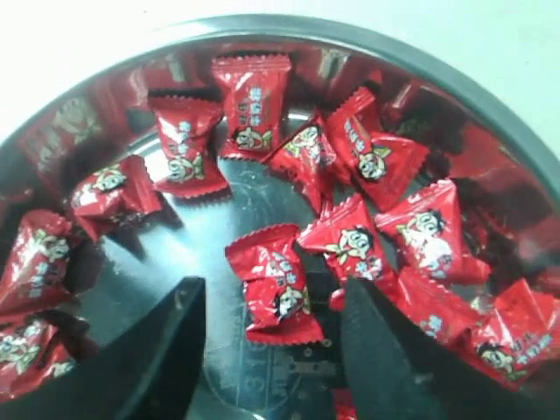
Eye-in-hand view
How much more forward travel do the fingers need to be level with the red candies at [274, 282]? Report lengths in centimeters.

3.1 centimeters

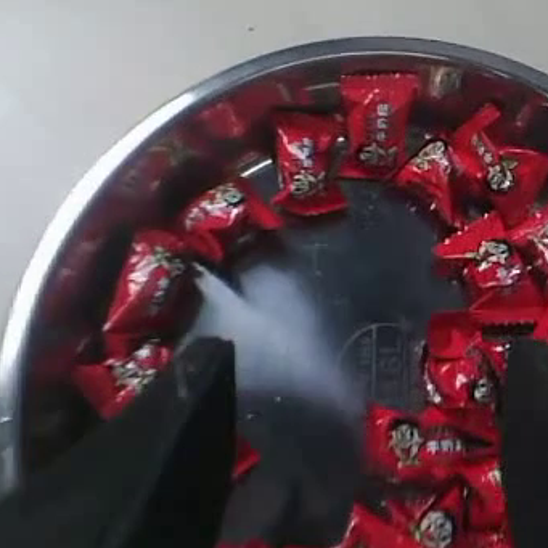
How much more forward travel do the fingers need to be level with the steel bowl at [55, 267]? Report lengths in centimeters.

12.1 centimeters

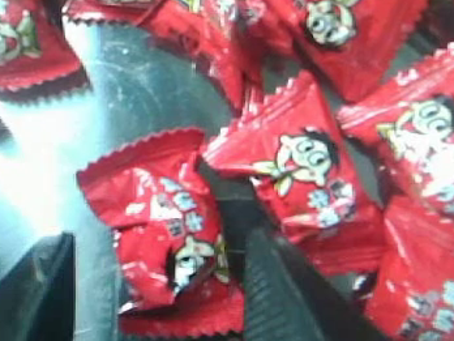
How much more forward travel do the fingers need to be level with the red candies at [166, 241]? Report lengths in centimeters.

1.0 centimeters

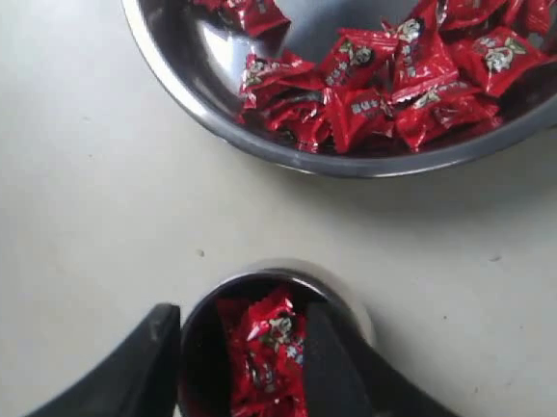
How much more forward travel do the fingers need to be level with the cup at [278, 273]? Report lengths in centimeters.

4.0 centimeters

